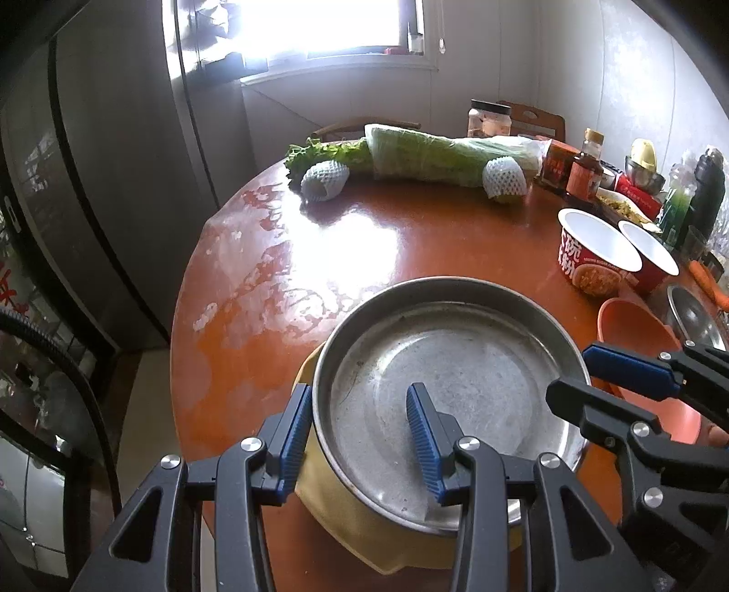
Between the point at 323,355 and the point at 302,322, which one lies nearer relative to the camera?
the point at 323,355

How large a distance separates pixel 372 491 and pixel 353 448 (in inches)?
0.89

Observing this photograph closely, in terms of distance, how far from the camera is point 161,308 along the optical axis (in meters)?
0.943

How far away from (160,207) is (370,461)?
90.4cm

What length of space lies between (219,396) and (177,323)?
0.323 feet

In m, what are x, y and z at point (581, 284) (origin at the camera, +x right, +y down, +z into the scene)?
(0.223, -0.034, 0.218)

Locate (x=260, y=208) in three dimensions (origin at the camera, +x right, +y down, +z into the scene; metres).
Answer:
(-0.143, -0.156, 0.356)

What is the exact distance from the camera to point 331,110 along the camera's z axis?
3.384 feet

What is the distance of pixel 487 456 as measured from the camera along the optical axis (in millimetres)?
69

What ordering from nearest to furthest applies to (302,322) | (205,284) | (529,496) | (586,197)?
(529,496) → (302,322) → (205,284) → (586,197)

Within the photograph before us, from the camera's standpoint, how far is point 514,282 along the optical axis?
0.232 m

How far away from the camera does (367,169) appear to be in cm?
36.7

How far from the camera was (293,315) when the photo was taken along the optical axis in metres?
0.217

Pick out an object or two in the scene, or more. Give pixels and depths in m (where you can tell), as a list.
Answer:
- dark fridge (114,181)
- yellow dish (346,528): 0.106 m
- round steel pan (456,386): 0.136 m

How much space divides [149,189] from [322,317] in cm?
80.4

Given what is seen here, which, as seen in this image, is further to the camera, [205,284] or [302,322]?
[205,284]

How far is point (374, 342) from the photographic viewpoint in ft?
0.509

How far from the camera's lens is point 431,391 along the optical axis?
136 millimetres
